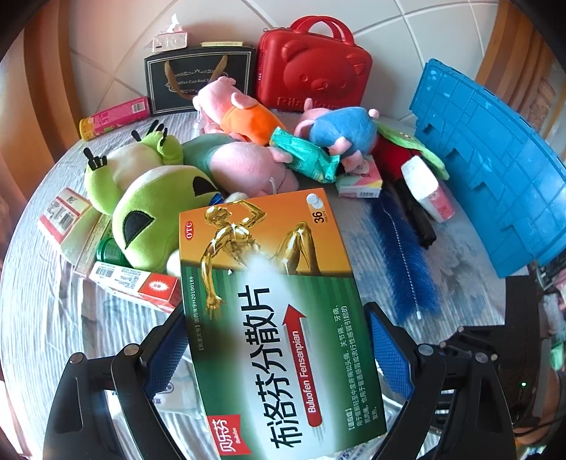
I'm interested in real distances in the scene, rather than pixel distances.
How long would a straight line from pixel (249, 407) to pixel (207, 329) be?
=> Estimated: 4.0 cm.
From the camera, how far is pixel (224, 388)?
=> That's 7.5 cm.
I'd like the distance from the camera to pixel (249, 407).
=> Its depth is about 7.1 cm.
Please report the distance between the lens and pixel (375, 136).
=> Pixel (375, 136) sits about 30.1 cm away.
